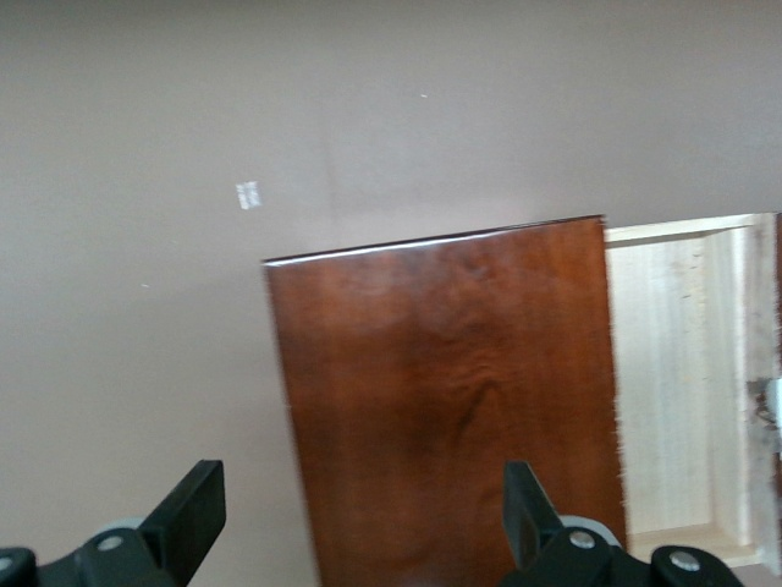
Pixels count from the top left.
fingertips to the drawer at pixel column 678, row 379, forward component along the gripper's pointing direction only? Roughly is fine.
It's 11 inches.

Along the approach direction, how far must the gripper still advance to reach the box at pixel column 440, row 391? Roughly is fine.
The box at pixel column 440, row 391: 8 inches.

Which way should I jog the tool to line it up with the box at pixel column 440, row 391, left or right?
Pretty sure it's right.

Do you need to move left to be aligned with the drawer at pixel column 678, row 379?
No.

